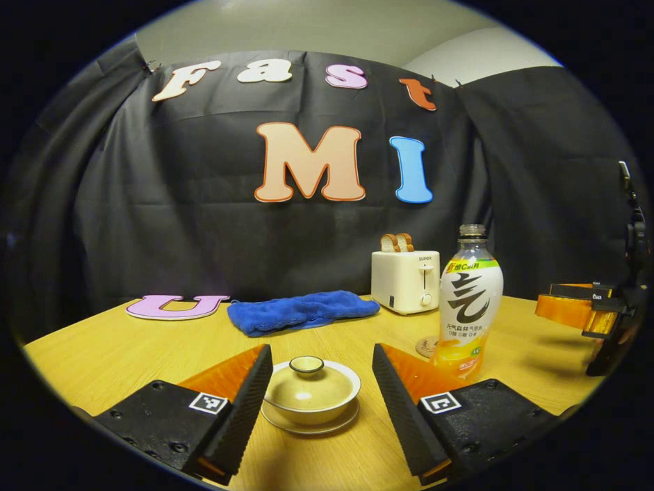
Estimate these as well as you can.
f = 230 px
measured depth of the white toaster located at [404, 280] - 0.453 metres.
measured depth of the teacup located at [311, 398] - 0.124 metres.
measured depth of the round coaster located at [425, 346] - 0.278 metres.
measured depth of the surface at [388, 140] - 0.731 metres.
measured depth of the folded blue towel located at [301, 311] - 0.439 metres.
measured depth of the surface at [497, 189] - 0.671 metres.
